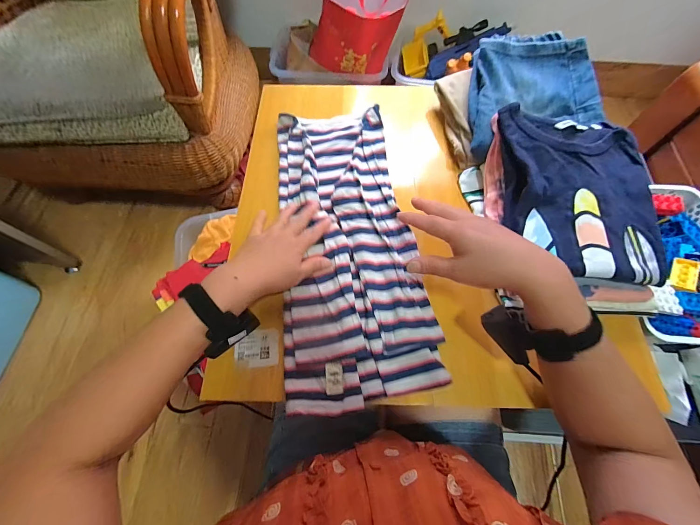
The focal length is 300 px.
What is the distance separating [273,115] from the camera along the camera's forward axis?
1.929 feet

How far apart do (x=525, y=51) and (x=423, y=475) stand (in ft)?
2.158

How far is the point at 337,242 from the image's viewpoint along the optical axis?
450 mm

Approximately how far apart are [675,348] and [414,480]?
0.659m

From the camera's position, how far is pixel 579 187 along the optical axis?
41.1 centimetres

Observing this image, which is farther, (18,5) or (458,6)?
(458,6)

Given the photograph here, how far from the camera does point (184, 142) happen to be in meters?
0.786

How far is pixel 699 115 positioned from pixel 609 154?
471 millimetres

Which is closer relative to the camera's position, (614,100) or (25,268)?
(25,268)

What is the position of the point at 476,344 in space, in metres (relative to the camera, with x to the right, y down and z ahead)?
(0.170, 0.111, 0.402)

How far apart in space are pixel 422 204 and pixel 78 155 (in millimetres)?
937

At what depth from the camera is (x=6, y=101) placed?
2.267 ft

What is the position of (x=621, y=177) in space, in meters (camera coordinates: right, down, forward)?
(0.394, -0.123, 0.433)

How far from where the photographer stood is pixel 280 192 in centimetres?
50.1

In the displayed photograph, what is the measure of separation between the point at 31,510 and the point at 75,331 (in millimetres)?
931

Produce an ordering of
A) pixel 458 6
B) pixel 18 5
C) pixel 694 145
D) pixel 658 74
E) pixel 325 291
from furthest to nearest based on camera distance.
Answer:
pixel 458 6
pixel 658 74
pixel 18 5
pixel 694 145
pixel 325 291

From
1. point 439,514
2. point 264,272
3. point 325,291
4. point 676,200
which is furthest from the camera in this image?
point 676,200

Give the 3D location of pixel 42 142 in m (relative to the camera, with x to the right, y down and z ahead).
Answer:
(-0.789, -0.307, 0.766)

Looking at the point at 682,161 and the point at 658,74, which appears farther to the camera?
the point at 658,74

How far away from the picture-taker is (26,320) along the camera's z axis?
35.19 inches

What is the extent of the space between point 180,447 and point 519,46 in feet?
3.827

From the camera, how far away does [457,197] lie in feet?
1.643

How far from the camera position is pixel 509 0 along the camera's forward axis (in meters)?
1.778
